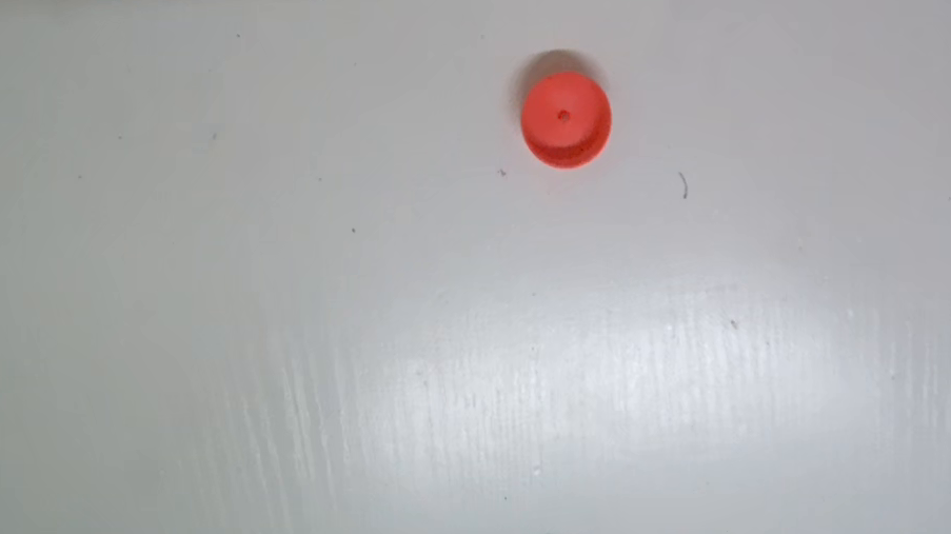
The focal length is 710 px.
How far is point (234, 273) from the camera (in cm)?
20.7
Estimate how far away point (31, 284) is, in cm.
20.0
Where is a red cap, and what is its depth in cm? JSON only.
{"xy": [566, 114], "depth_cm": 20.7}
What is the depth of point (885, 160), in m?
0.23
